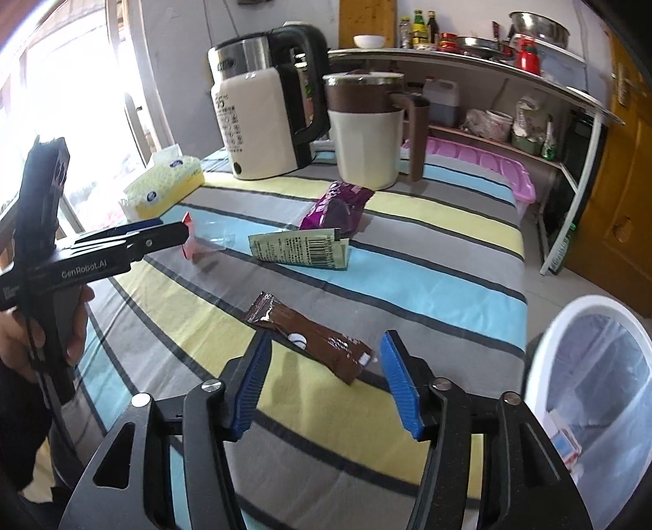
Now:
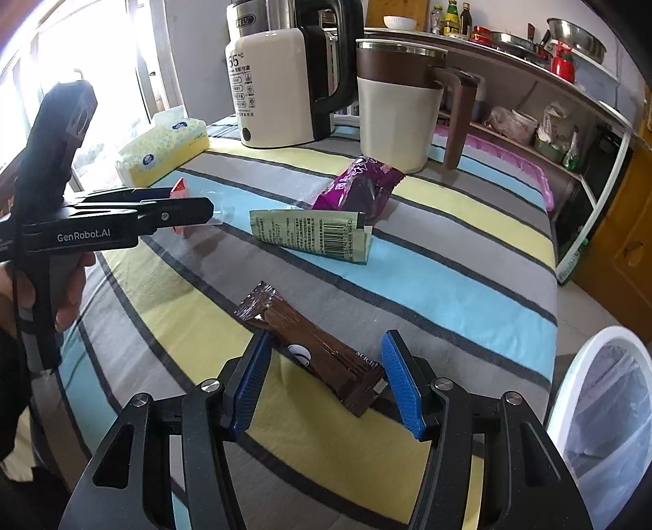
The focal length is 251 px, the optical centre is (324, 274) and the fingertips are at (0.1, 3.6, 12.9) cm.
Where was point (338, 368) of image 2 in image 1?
[330, 349]
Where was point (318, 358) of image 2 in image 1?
[312, 342]
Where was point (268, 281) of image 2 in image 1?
[268, 290]
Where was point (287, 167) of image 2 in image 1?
[276, 196]
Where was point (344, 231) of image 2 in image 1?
[325, 245]
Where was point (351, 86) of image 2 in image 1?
[324, 117]
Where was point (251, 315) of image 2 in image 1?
[257, 318]
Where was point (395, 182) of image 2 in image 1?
[365, 199]
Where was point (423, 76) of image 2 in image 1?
[382, 102]
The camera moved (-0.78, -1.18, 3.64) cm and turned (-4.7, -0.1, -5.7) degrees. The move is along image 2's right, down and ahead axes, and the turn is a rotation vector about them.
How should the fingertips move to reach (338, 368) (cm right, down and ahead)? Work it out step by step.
In image 1: (330, 349)
Lens distortion: small
With the camera's turn undone = (330, 349) rotated by (4.7, 0.1, 5.7) degrees = (324, 327)
Parallax in y = 327 − 368 = -41 px
Pixels from centre = 327 − 274 = 53 px
Depth = (focal length × move down − pixels from centre × move ahead) / parallax = (251 × (-1.18) − 53 × 3.64) / (-41) = (-296.18 − 192.92) / (-41) = -489.1 / (-41) = 11.9 cm
Right of the camera ≈ 0.7 cm
Down from the camera ≈ 4.7 cm
From the fingertips = (right, down, depth) − fingertips = (0.7, 4.7, 11.9) − (0.1, 3.6, 12.9) = (0.6, 1.1, -1.0) cm
Between the fingers? yes
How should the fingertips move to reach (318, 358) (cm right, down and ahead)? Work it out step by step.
In image 1: (312, 342)
Lens distortion: small
With the camera's turn undone = (312, 342) rotated by (4.7, 0.1, 5.7) degrees = (307, 319)
Parallax in y = 319 − 358 = -39 px
Pixels from centre = 319 − 274 = 45 px
Depth = (focal length × move down − pixels from centre × move ahead) / parallax = (251 × (-1.18) − 45 × 3.64) / (-39) = (-296.18 − 163.8) / (-39) = -459.98 / (-39) = 11.8 cm
Right of the camera ≈ -0.3 cm
Down from the camera ≈ 4.1 cm
From the fingertips = (right, down, depth) − fingertips = (-0.3, 4.1, 11.8) − (0.1, 3.6, 12.9) = (-0.4, 0.5, -1.1) cm
Between the fingers? yes
